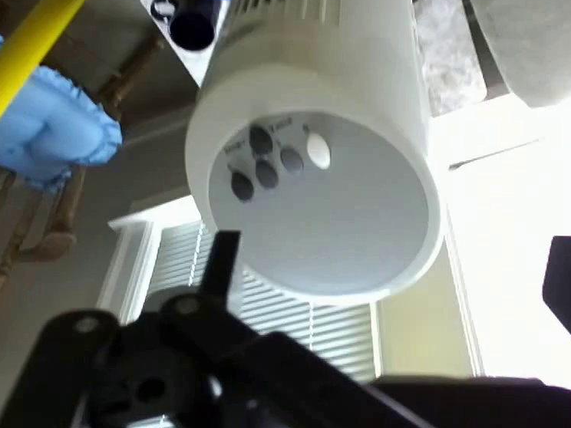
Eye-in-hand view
How far does the point at (213, 232) lie from the point of view of this shot? Give it in millimetres. Just the number. 354
Is the point at (409, 307) more remote from the camera than the point at (367, 294)? Yes.
Say the depth of the point at (373, 206). Give it in millimetres. Just the number. 320
From the camera's point of view, is the point at (344, 406) or the point at (143, 278) farther away? point at (143, 278)
Report the depth value at the point at (42, 220). Give it in millimetres. Just the number. 1512
